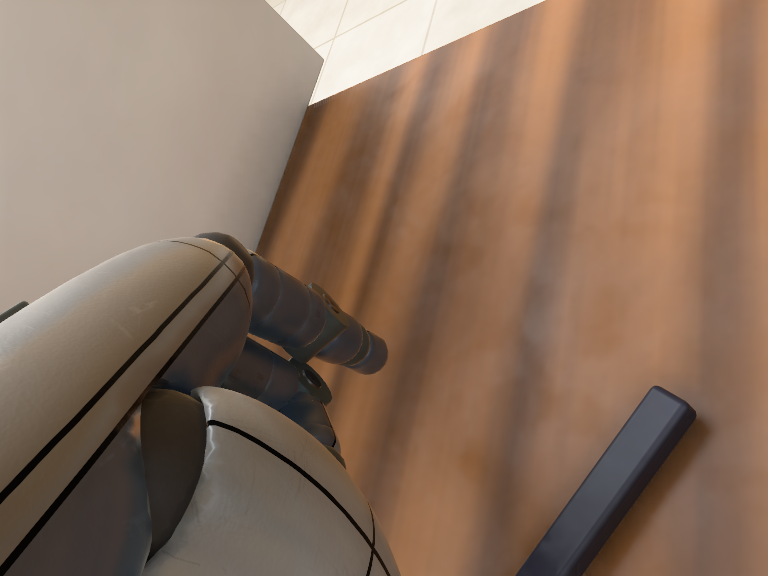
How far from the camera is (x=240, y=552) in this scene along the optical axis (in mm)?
77

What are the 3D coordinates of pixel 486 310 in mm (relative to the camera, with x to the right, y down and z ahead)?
(39, 9, 243)

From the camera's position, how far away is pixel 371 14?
228.6 cm

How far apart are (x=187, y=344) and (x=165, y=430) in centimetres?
1.7

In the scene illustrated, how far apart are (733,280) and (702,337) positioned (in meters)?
0.020

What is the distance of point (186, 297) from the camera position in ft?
0.326

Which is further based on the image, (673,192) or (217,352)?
(673,192)

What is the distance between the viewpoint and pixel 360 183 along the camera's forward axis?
0.340 meters

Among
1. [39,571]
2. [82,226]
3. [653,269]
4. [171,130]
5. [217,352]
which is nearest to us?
[39,571]

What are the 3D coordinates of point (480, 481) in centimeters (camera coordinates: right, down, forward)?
(3.2, 6.4, 21.1)

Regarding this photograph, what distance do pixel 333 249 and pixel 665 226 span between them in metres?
0.167

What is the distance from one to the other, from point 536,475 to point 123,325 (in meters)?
0.151

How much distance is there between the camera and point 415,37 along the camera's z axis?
2.008 metres

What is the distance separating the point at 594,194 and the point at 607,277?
3.7 centimetres

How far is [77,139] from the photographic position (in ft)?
0.994

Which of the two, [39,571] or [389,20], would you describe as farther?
[389,20]

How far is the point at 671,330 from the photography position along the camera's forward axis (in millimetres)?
193

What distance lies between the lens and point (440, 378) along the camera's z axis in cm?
24.2

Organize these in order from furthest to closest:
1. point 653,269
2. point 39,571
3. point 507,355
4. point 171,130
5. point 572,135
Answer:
point 171,130 > point 572,135 > point 507,355 > point 653,269 > point 39,571

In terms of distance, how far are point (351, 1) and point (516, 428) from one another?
99.33 inches

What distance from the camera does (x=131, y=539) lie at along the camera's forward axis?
68 mm

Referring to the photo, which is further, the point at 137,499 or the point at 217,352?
the point at 217,352

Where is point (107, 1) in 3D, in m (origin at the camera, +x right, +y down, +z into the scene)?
(-0.140, -0.145, 0.322)
